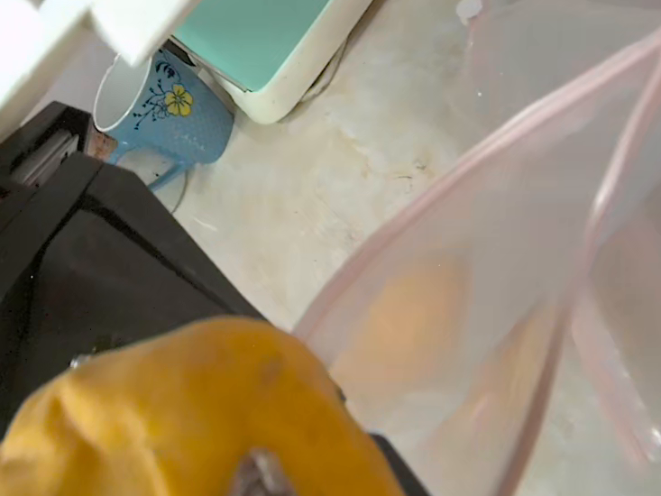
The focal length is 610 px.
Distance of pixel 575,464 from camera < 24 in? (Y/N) Y
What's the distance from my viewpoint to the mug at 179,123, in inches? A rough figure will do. Around 18 in
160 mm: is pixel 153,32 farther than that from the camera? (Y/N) N
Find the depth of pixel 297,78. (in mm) Around 446 mm
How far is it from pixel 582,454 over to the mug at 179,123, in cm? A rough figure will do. Around 33 cm
